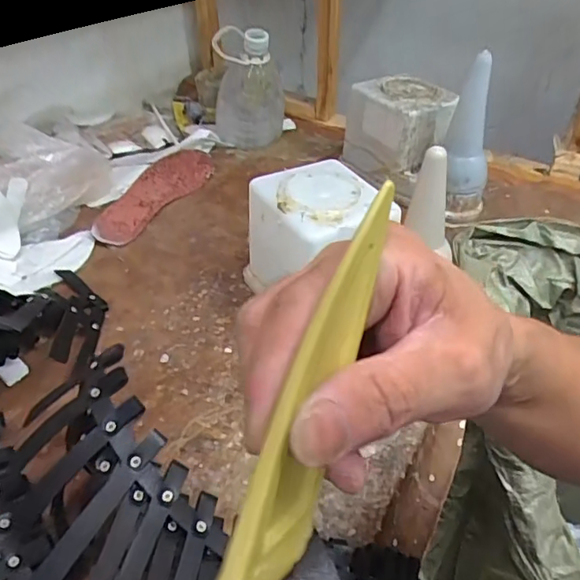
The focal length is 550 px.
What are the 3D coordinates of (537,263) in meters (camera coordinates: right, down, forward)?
(0.266, -0.028, 0.589)

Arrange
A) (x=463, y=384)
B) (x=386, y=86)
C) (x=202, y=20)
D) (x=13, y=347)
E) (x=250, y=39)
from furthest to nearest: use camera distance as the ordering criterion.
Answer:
(x=202, y=20) → (x=250, y=39) → (x=386, y=86) → (x=13, y=347) → (x=463, y=384)

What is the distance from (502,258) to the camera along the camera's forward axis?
1.944ft

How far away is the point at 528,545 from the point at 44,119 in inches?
29.60

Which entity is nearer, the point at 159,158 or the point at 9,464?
the point at 9,464

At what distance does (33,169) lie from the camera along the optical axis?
25.94 inches

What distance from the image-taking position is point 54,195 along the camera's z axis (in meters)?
0.636

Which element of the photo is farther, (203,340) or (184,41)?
(184,41)

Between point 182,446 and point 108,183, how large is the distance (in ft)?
1.321

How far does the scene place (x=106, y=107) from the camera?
877 mm

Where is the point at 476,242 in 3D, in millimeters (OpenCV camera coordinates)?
(202, -52, 593)

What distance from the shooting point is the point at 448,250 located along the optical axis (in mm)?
561

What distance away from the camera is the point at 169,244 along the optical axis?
2.024ft

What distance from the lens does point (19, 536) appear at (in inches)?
13.70

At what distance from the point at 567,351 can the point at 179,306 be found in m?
0.365

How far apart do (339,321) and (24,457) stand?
1.088 ft

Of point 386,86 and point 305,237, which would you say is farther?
point 386,86

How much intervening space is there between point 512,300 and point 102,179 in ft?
1.651

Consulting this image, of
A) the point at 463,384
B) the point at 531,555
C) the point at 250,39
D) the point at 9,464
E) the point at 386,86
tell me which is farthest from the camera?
the point at 250,39

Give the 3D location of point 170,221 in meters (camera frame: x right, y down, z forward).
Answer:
(-0.143, -0.083, 0.656)

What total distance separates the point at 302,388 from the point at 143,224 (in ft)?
1.760

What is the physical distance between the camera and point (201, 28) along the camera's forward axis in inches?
38.58

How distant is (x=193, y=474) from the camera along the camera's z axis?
398 millimetres
